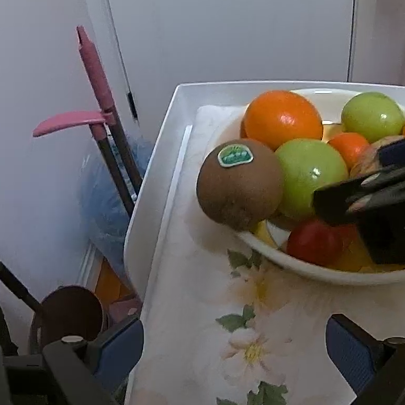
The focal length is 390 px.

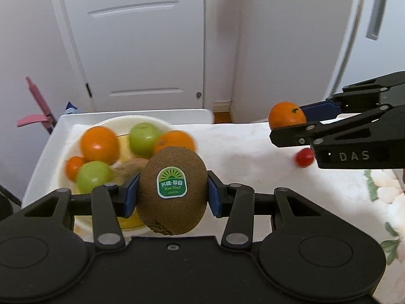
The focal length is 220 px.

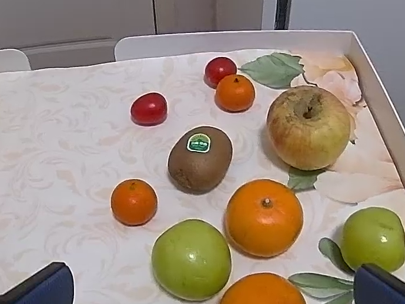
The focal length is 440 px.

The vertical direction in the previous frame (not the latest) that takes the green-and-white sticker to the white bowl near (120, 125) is up.
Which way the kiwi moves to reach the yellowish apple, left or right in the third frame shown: right.
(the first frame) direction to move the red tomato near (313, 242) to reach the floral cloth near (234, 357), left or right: left
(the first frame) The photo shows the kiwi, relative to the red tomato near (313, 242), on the left.
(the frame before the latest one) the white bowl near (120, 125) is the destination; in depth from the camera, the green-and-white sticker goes farther
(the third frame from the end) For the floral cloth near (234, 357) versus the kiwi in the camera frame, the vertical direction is down.
